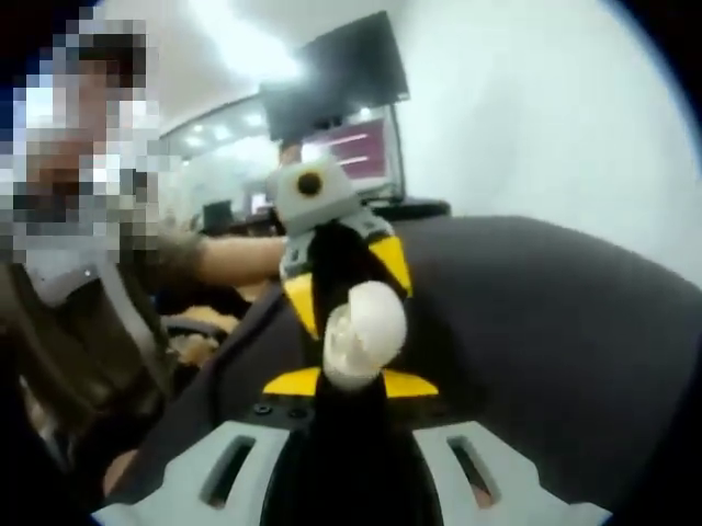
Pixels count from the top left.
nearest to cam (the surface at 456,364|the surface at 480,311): surface at 456,364
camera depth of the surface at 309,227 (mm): 222
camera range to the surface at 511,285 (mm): 201
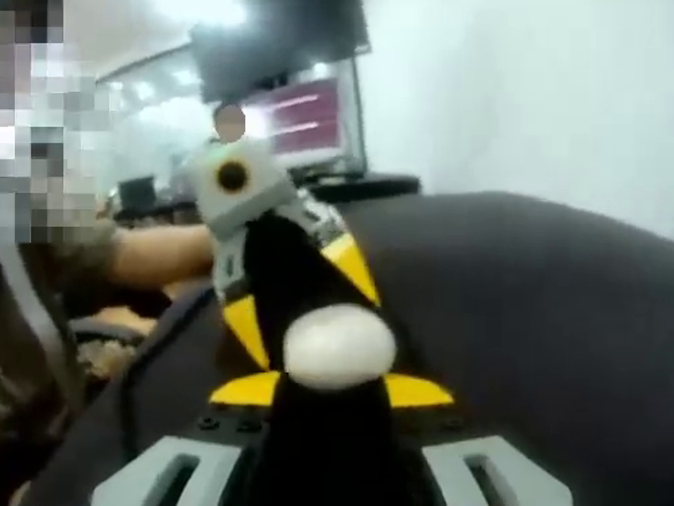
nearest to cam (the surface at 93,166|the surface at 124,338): surface at 124,338
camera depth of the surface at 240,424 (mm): 70
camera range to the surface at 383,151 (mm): 1821
